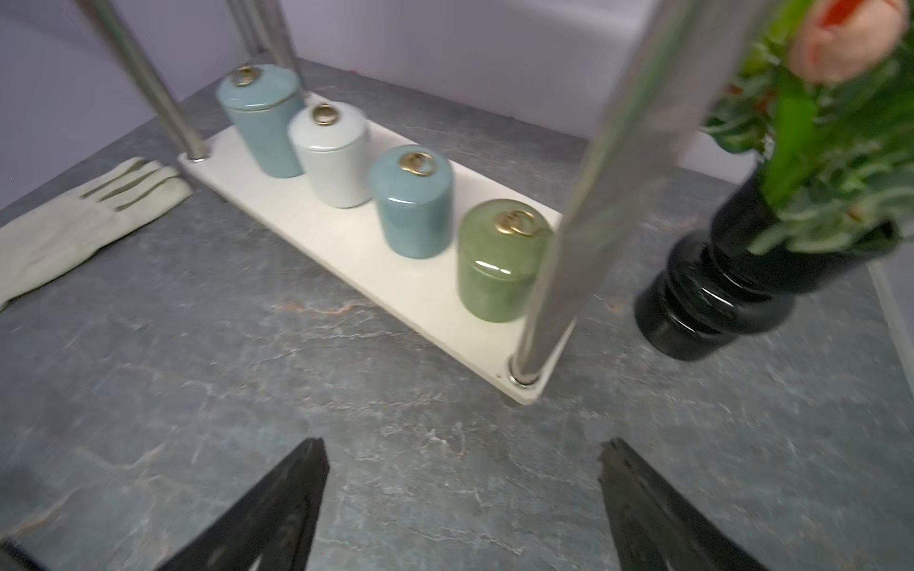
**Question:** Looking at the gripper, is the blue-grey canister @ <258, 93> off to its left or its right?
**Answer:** Left.

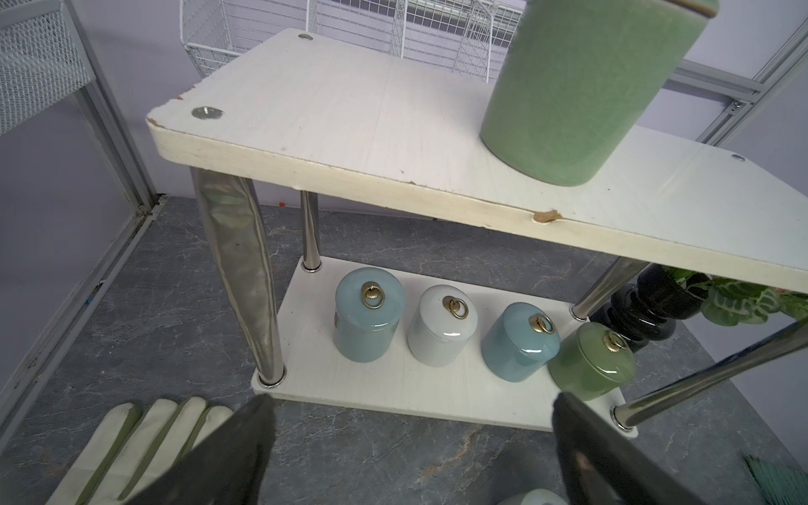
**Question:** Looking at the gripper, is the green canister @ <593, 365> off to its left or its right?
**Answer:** Right.

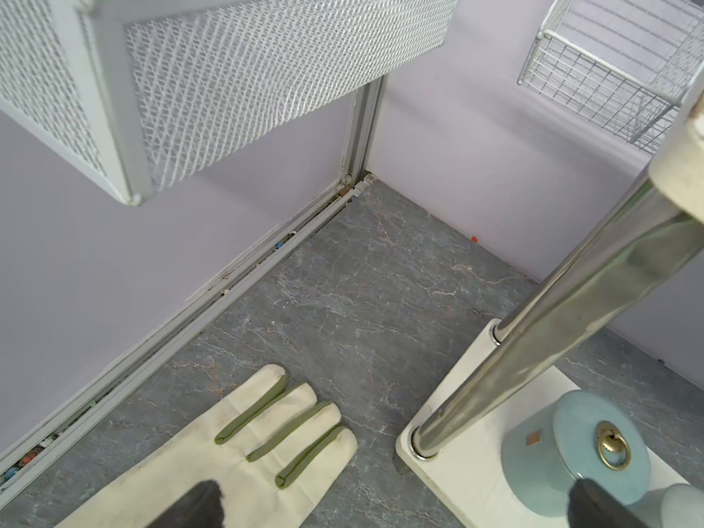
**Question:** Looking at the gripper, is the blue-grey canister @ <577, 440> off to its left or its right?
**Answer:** Right.

